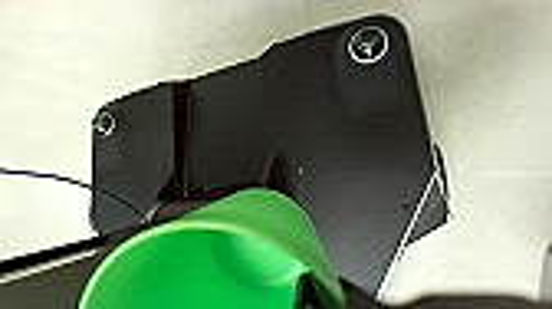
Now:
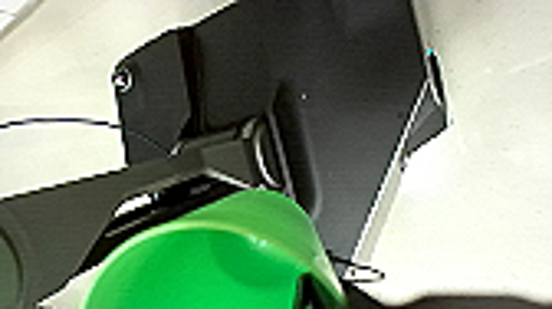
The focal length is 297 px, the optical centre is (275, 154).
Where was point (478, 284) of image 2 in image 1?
out of view
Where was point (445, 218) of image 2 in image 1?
out of view
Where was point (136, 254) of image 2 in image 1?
on the gripper
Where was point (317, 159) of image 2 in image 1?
hidden
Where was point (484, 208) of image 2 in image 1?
out of view
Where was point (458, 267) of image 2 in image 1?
out of view
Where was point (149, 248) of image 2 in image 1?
on the gripper
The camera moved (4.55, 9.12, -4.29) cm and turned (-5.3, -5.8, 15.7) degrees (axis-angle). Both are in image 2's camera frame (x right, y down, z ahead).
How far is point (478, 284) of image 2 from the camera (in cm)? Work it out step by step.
Same point in image 1: out of view, so can't triangulate
Depth by eye ≈ 67.6 cm
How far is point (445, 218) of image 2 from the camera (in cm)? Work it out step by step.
Same point in image 1: out of view, so can't triangulate
Depth by eye ≈ 67.6 cm
